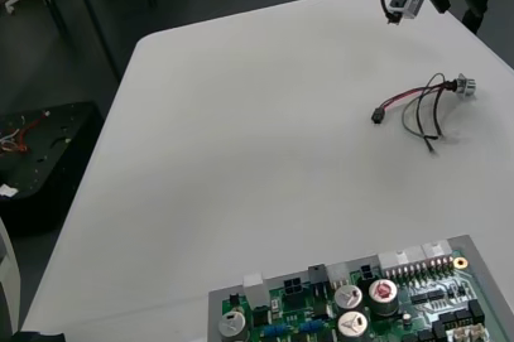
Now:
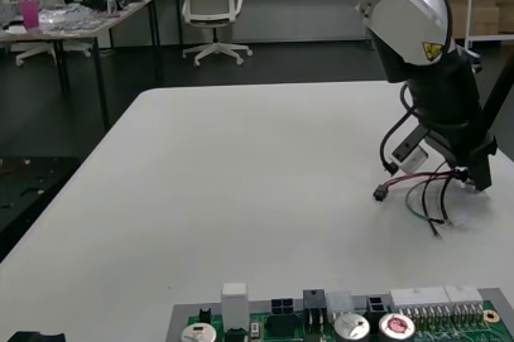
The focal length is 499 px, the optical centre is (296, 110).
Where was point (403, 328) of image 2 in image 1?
[388, 292]
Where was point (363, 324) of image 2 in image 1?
[356, 293]
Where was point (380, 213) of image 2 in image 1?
[379, 136]
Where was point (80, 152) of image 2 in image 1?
[93, 91]
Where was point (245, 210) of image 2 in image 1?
[257, 154]
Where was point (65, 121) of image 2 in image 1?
[71, 63]
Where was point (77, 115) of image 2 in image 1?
[81, 54]
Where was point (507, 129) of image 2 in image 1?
out of view
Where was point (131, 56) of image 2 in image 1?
out of view
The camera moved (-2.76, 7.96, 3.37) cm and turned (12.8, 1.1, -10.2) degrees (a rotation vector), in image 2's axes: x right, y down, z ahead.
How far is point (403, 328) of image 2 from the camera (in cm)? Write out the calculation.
In image 1: (388, 292)
Lens distortion: small
Without the rotation = (388, 292) rotated by (-12.8, -1.1, 10.2) degrees = (340, 446)
Parallax in y = 446 − 328 = 118 px
Pixels from centre = 446 − 110 = 336 px
Depth = (focal length × move down − pixels from centre × move ahead) / parallax = (499 × 7.96 − 336 × 3.37) / 118 = (3972.04 − 1132.32) / 118 = 2839.72 / 118 = 24.1 cm
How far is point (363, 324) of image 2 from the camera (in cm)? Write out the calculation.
In image 1: (356, 293)
Lens distortion: small
Without the rotation = (356, 293) rotated by (-12.8, -1.1, 10.2) degrees = (305, 441)
Parallax in y = 441 − 324 = 117 px
Pixels from centre = 441 − 110 = 331 px
Depth = (focal length × move down − pixels from centre × move ahead) / parallax = (499 × 7.96 − 331 × 3.37) / 117 = (3972.04 − 1115.47) / 117 = 2856.57 / 117 = 24.4 cm
